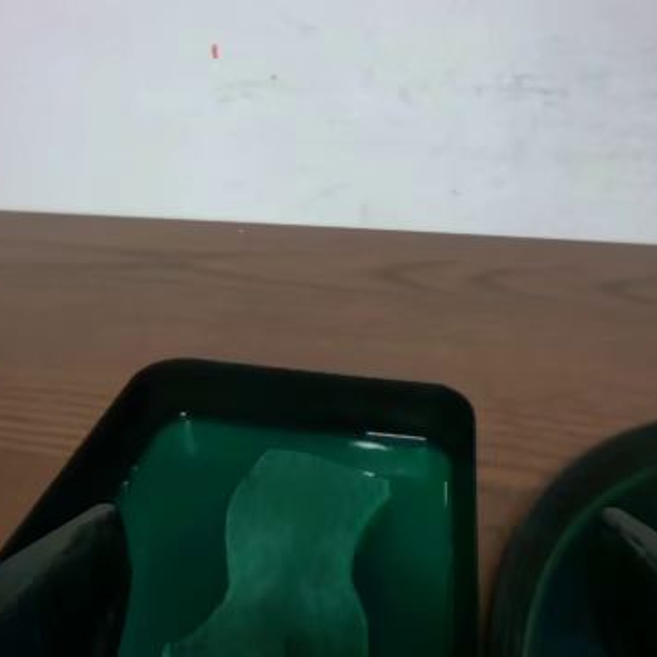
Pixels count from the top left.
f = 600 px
Which direction, left or right, aligns the end effector with the green sponge?
left

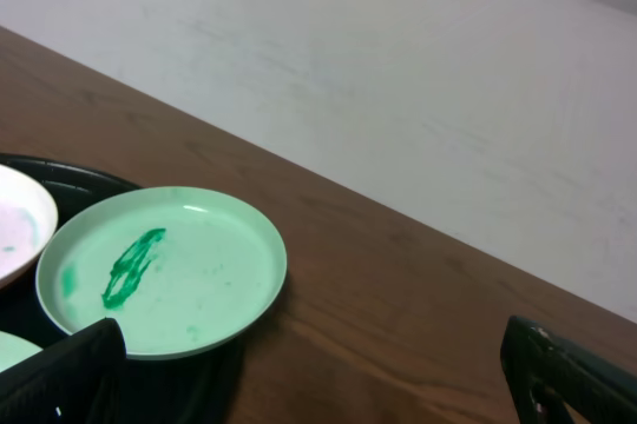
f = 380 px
Which direction, left or right, aligns the end effector with the tray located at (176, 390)?
left

